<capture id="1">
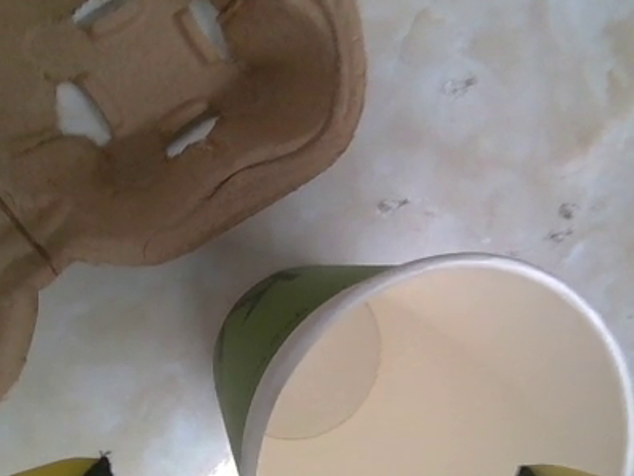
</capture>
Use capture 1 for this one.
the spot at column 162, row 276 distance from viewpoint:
21 centimeters.
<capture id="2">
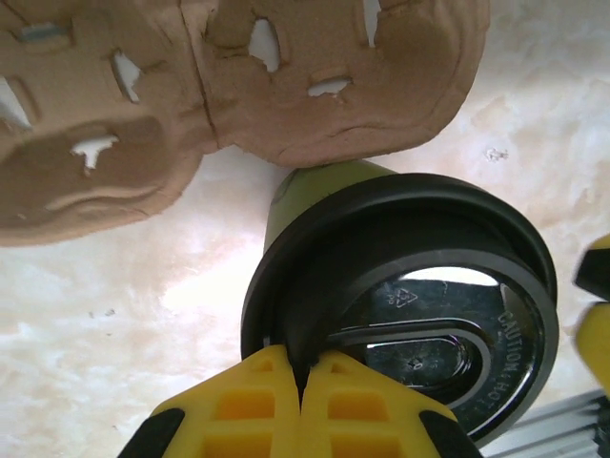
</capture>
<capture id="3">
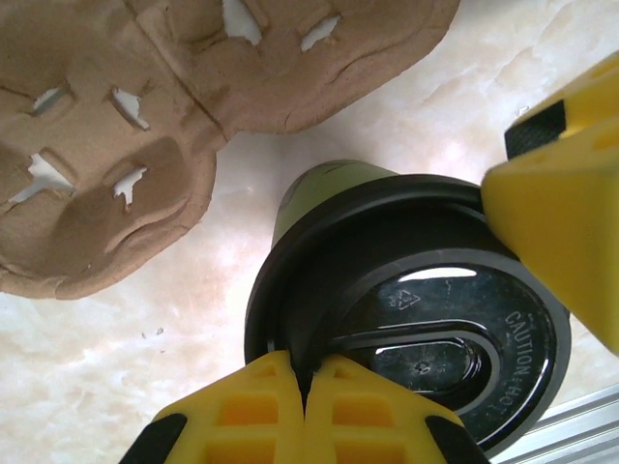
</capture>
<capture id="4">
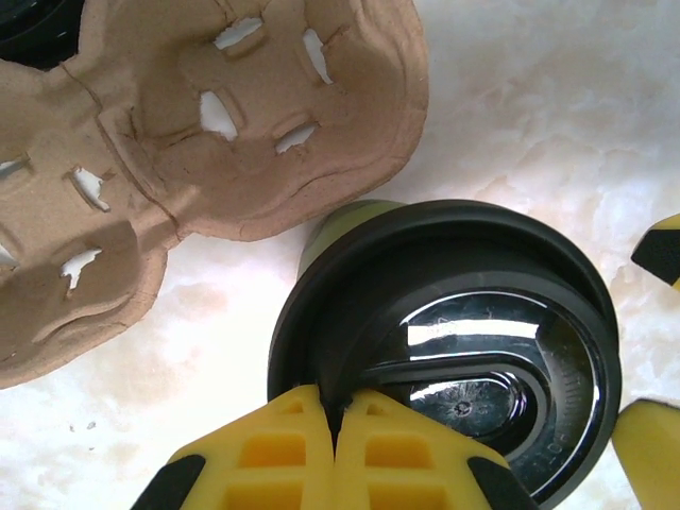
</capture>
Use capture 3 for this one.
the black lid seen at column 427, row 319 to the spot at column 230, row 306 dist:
15 centimeters.
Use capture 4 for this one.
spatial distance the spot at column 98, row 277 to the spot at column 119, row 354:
5 centimeters.
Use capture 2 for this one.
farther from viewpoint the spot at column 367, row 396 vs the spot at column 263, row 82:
The spot at column 263, row 82.
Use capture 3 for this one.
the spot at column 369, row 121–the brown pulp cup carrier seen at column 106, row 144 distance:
12 centimeters.
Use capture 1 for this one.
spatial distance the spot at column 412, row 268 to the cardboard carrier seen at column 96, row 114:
13 centimeters.
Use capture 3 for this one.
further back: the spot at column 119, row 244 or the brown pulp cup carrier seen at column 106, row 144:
The brown pulp cup carrier seen at column 106, row 144.
